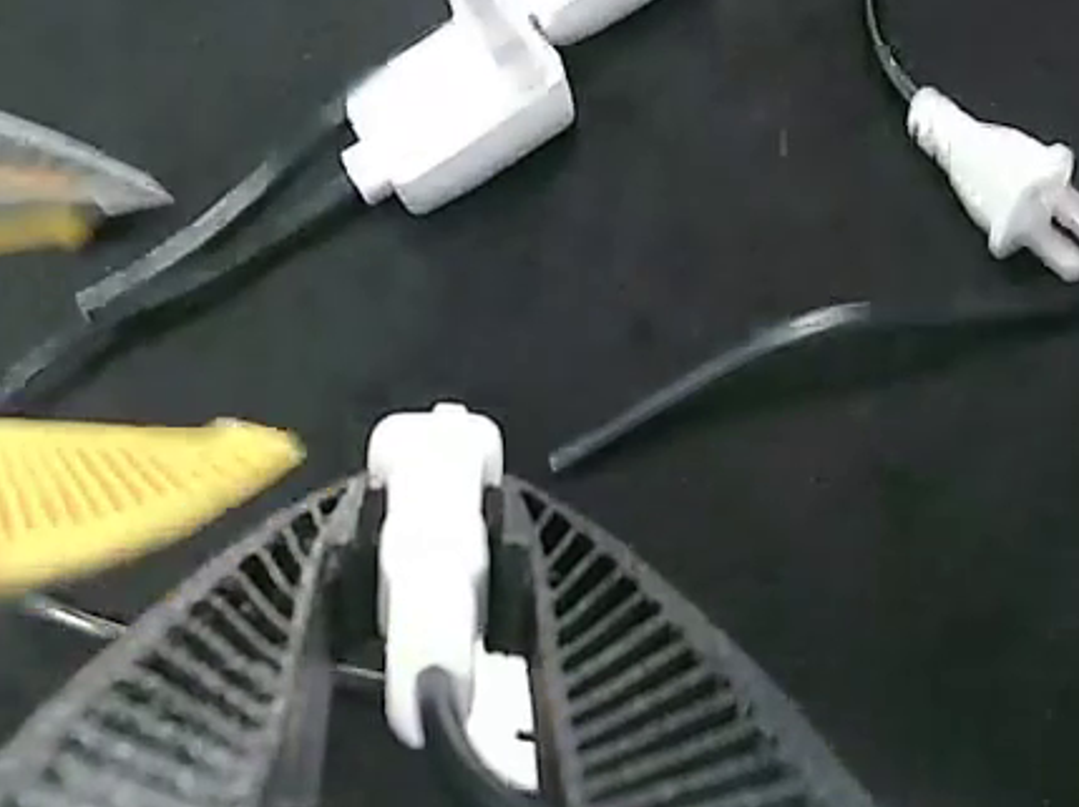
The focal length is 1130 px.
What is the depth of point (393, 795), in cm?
22.9
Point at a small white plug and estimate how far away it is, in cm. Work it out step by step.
Location: (1007, 177)
Opposite edges: (983, 227), (1023, 134)
Span in pixels = sqrt((1023 - 983)^2 + (227 - 134)^2) = 101 px
Actual span ≈ 2.2 cm
Distance = focal length * actual span / span in pixels = 1130 * 2.2 / 101 = 24.6 cm
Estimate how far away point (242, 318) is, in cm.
26.7
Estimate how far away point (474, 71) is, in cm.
27.1
